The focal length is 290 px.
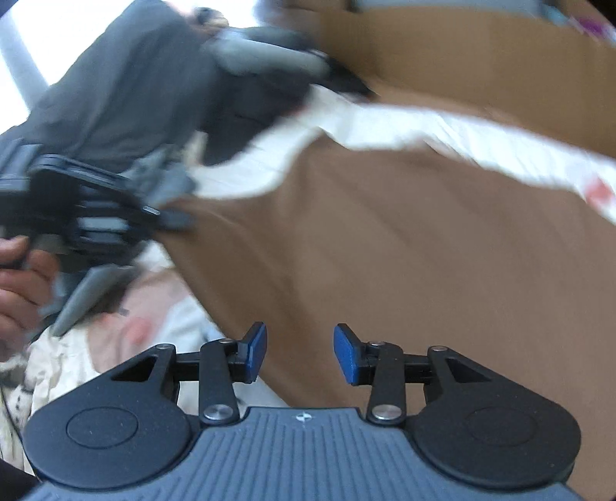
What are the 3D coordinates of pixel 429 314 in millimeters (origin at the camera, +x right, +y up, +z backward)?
(108, -47, -234)

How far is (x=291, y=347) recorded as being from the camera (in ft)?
0.81

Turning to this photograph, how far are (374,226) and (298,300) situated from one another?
4.72 inches

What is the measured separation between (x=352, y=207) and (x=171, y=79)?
21.75 inches

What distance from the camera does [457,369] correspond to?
0.07 meters

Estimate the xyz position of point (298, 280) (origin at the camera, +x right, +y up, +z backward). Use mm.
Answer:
(-9, -20, -296)

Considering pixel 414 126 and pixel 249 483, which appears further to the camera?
pixel 414 126

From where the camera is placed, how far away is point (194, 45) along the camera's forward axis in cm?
51.7

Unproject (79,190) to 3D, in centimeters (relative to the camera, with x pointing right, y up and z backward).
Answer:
(-17.7, 5.4, -16.3)

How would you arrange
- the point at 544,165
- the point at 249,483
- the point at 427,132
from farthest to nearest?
the point at 427,132 → the point at 544,165 → the point at 249,483

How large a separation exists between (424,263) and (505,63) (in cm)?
45.9

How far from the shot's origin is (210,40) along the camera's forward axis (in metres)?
0.55

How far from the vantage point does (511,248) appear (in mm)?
243

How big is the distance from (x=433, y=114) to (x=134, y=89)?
64.8 centimetres

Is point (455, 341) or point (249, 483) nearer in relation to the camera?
point (249, 483)

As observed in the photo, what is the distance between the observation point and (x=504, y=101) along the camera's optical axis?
403mm

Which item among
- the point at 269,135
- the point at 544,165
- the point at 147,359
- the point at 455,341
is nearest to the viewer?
the point at 147,359

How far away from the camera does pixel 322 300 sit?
274 millimetres

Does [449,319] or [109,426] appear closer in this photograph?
[109,426]

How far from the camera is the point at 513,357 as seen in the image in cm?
17.9

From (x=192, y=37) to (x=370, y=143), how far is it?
0.54 metres

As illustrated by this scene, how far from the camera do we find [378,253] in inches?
11.52

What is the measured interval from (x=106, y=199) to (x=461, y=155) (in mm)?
434
